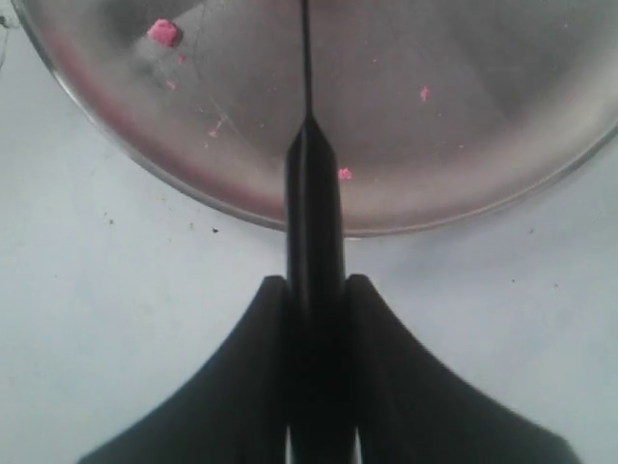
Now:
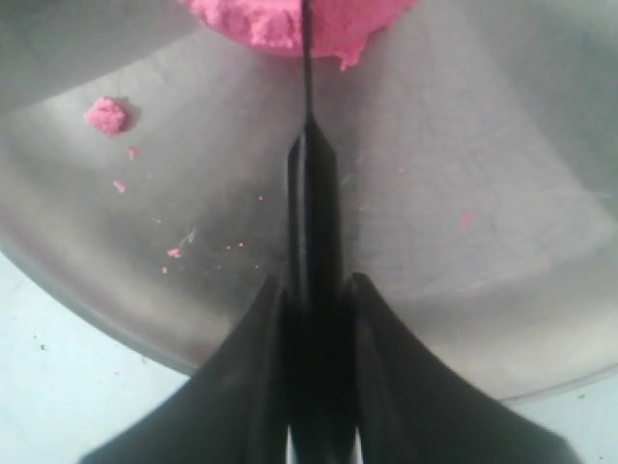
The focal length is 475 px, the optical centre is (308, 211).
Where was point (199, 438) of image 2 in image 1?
on the gripper
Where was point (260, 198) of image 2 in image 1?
[274, 88]
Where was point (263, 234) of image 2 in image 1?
[278, 115]
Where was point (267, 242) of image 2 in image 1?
[282, 121]
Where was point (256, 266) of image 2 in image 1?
[274, 140]
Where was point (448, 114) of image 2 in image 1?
[406, 18]
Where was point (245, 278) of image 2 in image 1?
[267, 150]
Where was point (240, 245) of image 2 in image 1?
[261, 125]
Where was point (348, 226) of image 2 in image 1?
[341, 106]
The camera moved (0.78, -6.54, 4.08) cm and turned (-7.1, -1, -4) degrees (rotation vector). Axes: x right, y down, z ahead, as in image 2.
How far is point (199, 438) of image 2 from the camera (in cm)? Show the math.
Same point in image 1: it moves with the camera, so can't triangulate
Estimated depth ≈ 6.0 cm
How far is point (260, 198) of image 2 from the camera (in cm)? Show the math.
Same point in image 1: (274, 88)
Lens distortion: small
Corrected for the turn = (274, 88) rotated by (7.1, 1, 4) degrees = (292, 21)
Shift in y = 21 - 198 = -177 px
Pixels from centre = 21 - 211 = -190 px
Depth = (focal length * move down - pixels from centre * move ahead) / shift = (475 * (-6.54) - (-190) * 4.08) / (-177) = (-3106.5 - (-775.2)) / (-177) = -2331.3 / (-177) = 13.2 cm
